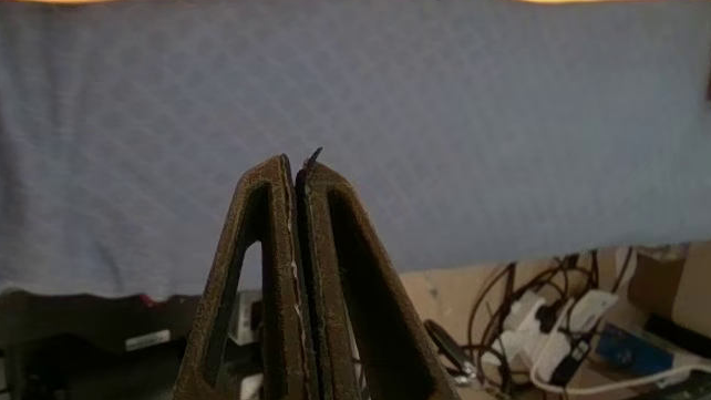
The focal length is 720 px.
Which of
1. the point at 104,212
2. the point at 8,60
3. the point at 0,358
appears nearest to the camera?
the point at 8,60

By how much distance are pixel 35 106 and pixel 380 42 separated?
0.11 metres

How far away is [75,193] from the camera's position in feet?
0.60

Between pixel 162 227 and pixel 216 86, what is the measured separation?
47 mm

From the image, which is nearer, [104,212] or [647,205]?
[104,212]

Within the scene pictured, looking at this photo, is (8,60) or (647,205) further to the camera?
(647,205)

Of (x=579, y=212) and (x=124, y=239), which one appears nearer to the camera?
(x=124, y=239)

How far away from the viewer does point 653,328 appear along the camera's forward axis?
1.51 metres

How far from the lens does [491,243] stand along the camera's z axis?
1.058 feet

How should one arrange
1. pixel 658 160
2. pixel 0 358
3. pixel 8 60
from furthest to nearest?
1. pixel 0 358
2. pixel 658 160
3. pixel 8 60

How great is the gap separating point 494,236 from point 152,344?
389 mm

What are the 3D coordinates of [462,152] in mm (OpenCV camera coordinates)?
(38, -18, 278)

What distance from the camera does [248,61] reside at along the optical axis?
19.8 centimetres

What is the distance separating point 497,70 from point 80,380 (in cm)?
47.8

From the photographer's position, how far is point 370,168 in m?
0.25

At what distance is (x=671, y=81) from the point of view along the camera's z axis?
340 millimetres

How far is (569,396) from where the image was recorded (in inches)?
57.10

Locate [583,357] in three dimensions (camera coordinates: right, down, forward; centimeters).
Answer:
(42.0, 29.7, 145.4)

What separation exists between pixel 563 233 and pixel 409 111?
136mm

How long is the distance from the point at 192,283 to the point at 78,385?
417 millimetres

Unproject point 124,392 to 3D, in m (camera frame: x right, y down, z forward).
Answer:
(-0.205, 0.172, 0.619)

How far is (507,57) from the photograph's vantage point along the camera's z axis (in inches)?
10.54

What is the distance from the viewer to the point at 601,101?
315 millimetres
